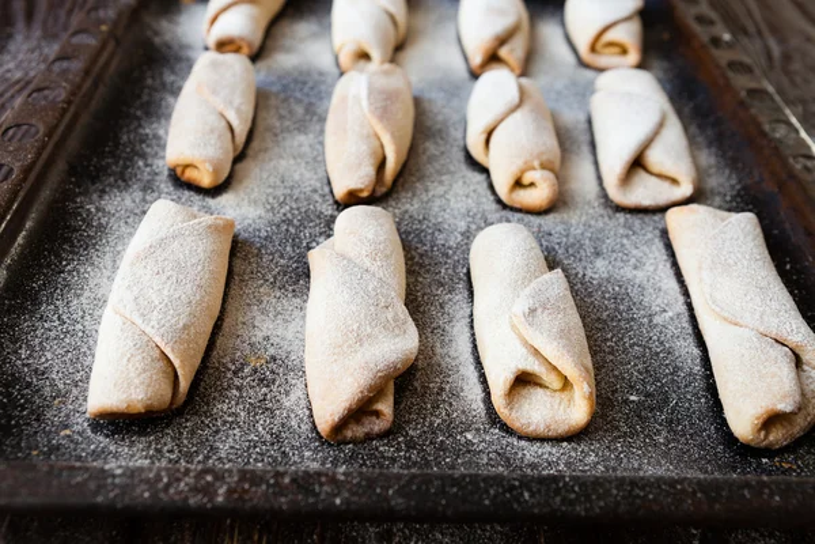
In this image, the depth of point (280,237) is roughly 40 centimetres.
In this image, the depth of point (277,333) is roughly 36 centimetres.
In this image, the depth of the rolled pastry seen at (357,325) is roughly 34 centimetres.
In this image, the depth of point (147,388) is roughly 32 centimetres.
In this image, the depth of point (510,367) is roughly 33 centimetres.
